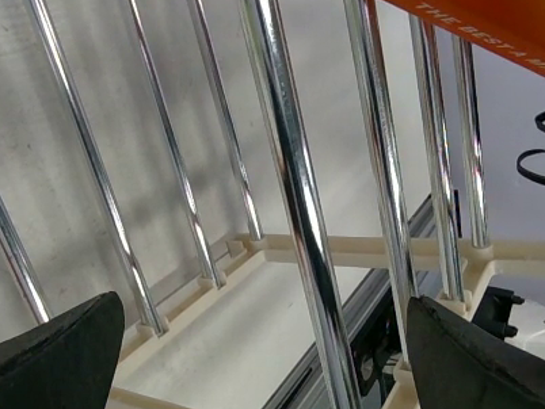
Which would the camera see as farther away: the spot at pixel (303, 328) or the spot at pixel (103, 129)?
That's the spot at pixel (303, 328).

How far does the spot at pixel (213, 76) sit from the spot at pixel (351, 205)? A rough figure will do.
They're about 26 centimeters apart.

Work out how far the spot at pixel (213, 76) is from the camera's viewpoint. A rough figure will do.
Roughly 39 centimeters.

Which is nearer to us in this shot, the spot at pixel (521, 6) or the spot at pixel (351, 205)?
That's the spot at pixel (521, 6).

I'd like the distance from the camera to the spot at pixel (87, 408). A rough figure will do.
The camera is 12 centimeters from the spot at pixel (87, 408).

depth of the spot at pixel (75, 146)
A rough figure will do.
That's 31 centimeters.

